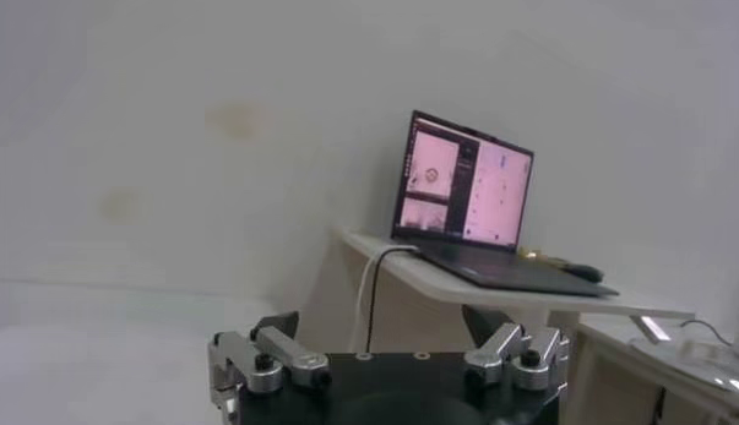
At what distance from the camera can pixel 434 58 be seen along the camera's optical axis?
862 millimetres

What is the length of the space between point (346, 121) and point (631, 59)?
0.853 m

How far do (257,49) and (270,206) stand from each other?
27.8cm

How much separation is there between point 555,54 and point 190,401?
41.24 inches

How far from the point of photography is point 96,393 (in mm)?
388

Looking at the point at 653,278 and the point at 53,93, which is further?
the point at 653,278

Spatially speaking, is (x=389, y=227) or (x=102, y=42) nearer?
(x=102, y=42)

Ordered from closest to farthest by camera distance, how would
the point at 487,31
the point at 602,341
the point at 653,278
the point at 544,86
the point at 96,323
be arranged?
the point at 96,323, the point at 487,31, the point at 544,86, the point at 602,341, the point at 653,278

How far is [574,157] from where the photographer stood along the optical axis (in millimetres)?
1078

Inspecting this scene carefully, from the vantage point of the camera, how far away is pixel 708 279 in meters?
1.473

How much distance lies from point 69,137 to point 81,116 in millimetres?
37

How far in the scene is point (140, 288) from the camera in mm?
678

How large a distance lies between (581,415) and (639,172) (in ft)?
2.454

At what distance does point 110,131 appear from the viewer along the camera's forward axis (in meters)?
0.633

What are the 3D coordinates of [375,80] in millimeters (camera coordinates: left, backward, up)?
(-12, -813, 264)

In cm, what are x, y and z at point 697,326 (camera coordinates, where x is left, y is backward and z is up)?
(-121.0, -147.6, -42.0)

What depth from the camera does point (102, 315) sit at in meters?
0.557

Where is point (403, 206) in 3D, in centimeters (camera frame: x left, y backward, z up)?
(-6.6, -79.0, 1.1)

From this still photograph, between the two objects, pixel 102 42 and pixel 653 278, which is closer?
pixel 102 42

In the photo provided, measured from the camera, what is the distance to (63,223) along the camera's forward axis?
62.1 cm

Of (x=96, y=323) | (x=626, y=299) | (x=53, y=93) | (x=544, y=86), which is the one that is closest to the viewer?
(x=96, y=323)

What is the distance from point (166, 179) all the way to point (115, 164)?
76 millimetres

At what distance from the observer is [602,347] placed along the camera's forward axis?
1.122 metres
